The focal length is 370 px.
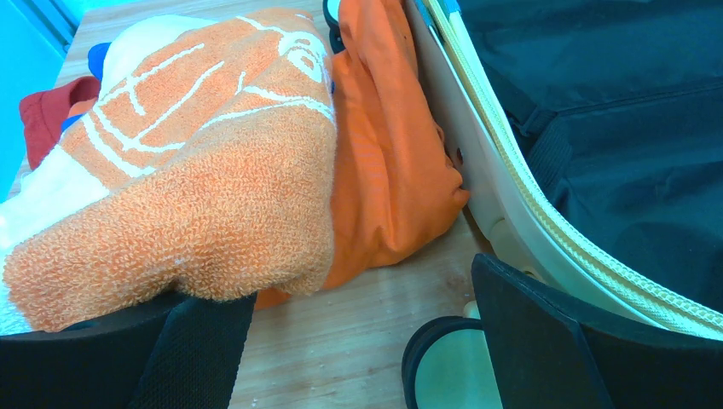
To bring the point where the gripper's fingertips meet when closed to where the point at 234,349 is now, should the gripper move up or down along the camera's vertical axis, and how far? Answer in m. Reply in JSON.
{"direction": "down", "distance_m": 0.029}

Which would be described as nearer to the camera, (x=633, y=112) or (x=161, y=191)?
(x=161, y=191)

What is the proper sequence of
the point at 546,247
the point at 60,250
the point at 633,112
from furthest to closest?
1. the point at 633,112
2. the point at 546,247
3. the point at 60,250

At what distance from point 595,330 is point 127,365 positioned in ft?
0.316

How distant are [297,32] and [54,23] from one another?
1.373 feet

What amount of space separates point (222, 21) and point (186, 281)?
19.1 centimetres

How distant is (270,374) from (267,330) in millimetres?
25

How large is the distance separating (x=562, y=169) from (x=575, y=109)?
93 millimetres

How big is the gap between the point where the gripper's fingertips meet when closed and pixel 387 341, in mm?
80

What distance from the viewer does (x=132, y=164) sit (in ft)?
0.552

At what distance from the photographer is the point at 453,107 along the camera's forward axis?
0.182 metres

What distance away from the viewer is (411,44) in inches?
9.02

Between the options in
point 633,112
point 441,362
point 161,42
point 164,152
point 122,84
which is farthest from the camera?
point 633,112

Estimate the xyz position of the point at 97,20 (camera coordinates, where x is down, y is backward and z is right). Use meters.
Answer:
(-0.218, -0.420, -0.313)

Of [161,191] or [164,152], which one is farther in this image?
[164,152]

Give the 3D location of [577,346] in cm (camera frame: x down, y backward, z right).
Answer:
(3.0, -7.9, 4.5)

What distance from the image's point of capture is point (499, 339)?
121 millimetres

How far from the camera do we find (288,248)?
0.099m

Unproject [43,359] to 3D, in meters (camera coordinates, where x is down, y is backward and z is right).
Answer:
(0.023, -0.055, -0.049)

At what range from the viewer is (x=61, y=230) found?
85mm

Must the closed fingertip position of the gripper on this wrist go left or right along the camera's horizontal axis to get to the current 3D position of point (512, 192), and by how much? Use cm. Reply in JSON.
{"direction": "right", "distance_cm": 5.1}

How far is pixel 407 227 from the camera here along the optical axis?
0.198 metres

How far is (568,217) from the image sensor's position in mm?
209

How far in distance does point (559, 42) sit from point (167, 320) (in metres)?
0.338

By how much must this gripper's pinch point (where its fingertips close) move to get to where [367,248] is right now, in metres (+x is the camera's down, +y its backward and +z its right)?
(0.004, -0.055, 0.001)

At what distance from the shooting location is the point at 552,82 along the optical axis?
0.931 ft

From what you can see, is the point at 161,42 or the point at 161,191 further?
the point at 161,42
